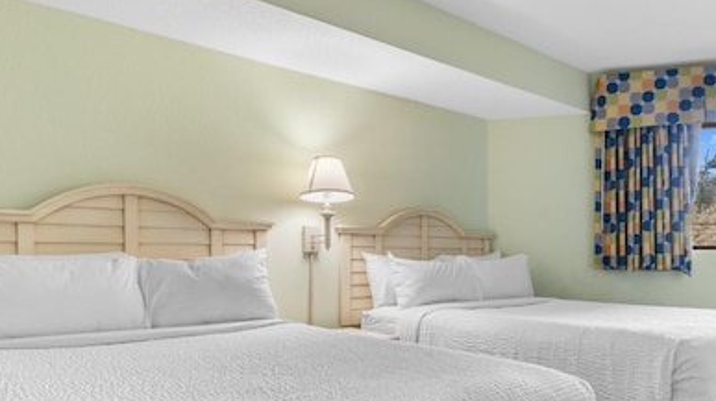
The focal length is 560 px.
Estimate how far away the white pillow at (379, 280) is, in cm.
347.3
